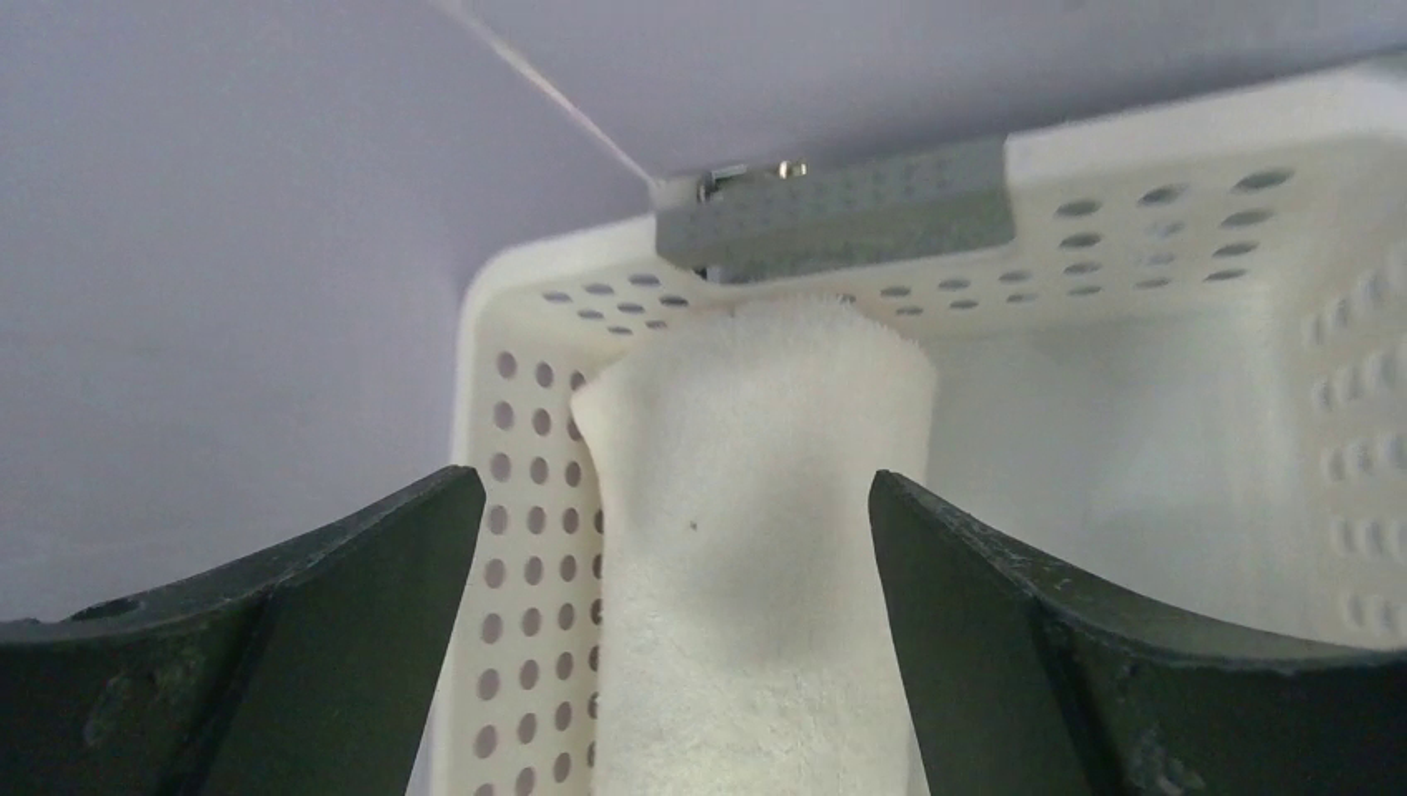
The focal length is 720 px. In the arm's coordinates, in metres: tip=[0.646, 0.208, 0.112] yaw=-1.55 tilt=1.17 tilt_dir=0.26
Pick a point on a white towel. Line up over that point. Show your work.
White towel: pixel (745, 422)
Spot straight below the gripper: (826, 513)
Error right in the image ≈ -0.001 m
Error up in the image ≈ 0.020 m
Image right, in the arm's axes = (cos(yaw), sin(yaw)) = (cos(-1.55), sin(-1.55)) = (0.021, -1.000)
Image up, in the arm's axes = (-sin(yaw), cos(yaw)) = (1.000, 0.021)
Move = error right × image right + error up × image up = -0.001 × (0.021, -1.000) + 0.020 × (1.000, 0.021) = (0.020, 0.001) m
Target = tip + move = (0.646, 0.208) + (0.020, 0.001) = (0.666, 0.209) m
Distance to move = √(0.020² + 0.001²) = 0.02002 m
Lined up already (within 0.02 m)? 0.02002 ≥ 0.02, so no
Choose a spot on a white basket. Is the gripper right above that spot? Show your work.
White basket: pixel (1170, 423)
Spot straight below the gripper: (826, 513)
Error right in the image ≈ 0.095 m
Error up in the image ≈ 0.021 m
Image right, in the arm's axes = (cos(yaw), sin(yaw)) = (cos(-1.55), sin(-1.55)) = (0.021, -1.000)
Image up, in the arm's axes = (-sin(yaw), cos(yaw)) = (1.000, 0.021)
Move = error right × image right + error up × image up = 0.095 × (0.021, -1.000) + 0.021 × (1.000, 0.021) = (0.023, -0.095) m
Target = tip + move = (0.646, 0.208) + (0.023, -0.095) = (0.669, 0.113) m
Distance to move = √(0.023² + (-0.095)²) = 0.098 m
Lined up (within 0.02 m)? 0.098 ≥ 0.02, so no
